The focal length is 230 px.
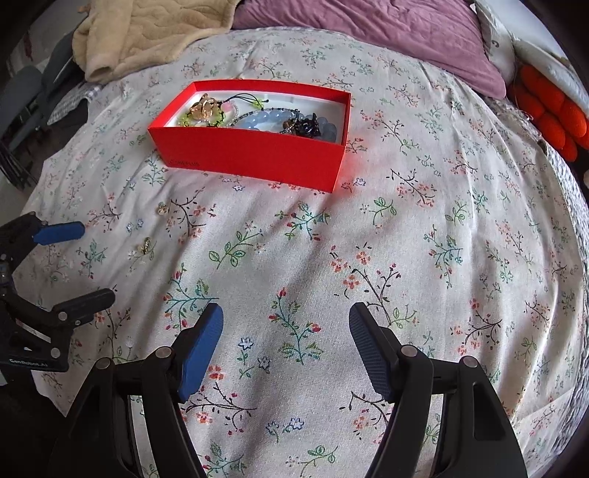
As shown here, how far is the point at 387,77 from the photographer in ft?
0.878

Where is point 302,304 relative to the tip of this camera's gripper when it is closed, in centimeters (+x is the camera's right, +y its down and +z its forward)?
(0.9, 0.1, 2.1)

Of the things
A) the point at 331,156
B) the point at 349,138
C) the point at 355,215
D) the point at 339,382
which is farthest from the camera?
the point at 349,138

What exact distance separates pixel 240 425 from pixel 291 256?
0.421 feet

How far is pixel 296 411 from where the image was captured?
11.6 cm

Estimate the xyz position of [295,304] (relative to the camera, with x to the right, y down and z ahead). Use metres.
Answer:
(0.005, 0.038, 0.152)

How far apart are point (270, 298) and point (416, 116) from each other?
0.305 metres

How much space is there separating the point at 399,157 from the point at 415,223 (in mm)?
87

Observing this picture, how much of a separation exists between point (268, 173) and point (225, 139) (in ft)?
0.164

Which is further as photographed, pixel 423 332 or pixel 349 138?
pixel 349 138

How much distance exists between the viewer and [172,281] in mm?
156

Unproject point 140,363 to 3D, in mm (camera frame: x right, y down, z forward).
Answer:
(-58, 45, 66)

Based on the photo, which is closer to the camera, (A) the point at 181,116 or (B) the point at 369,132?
(A) the point at 181,116

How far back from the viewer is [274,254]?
16.8 cm

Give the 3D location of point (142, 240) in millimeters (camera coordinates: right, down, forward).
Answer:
(-131, -7, 174)

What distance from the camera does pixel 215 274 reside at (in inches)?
6.43

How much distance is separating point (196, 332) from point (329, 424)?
103 mm

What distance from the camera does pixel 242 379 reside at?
131 mm

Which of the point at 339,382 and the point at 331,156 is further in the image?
the point at 331,156

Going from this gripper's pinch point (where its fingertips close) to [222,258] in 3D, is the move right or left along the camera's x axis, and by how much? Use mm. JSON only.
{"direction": "left", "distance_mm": 51}

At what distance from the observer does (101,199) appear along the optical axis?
0.190 metres

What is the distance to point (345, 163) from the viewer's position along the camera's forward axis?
0.208 meters

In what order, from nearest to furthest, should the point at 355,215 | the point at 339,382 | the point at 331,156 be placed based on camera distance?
the point at 339,382
the point at 331,156
the point at 355,215

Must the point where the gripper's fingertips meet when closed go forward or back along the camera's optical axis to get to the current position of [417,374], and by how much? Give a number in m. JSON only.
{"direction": "back", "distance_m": 0.071}

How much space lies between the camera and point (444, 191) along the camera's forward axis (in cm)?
19.2

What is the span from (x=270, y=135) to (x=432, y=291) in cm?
17.4

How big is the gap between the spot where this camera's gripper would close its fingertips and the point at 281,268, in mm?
41
